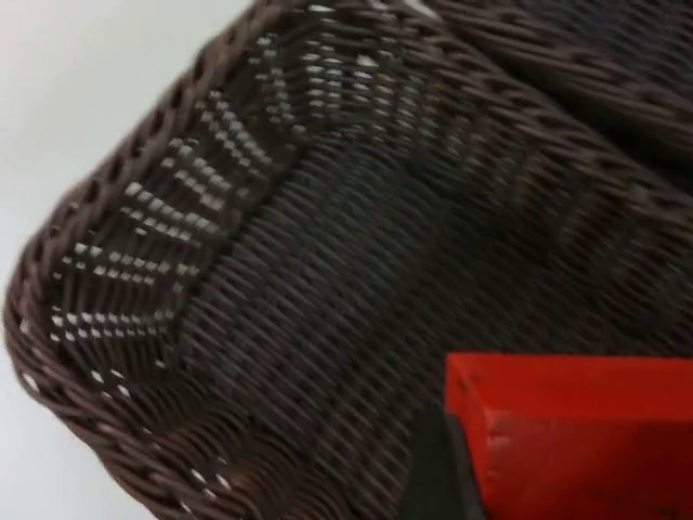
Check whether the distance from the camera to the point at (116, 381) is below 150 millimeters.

no

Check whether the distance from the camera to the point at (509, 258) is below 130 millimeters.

no

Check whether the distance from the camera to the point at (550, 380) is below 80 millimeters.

no

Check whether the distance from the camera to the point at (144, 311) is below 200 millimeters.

no

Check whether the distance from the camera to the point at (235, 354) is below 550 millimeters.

yes

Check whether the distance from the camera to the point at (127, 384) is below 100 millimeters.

no

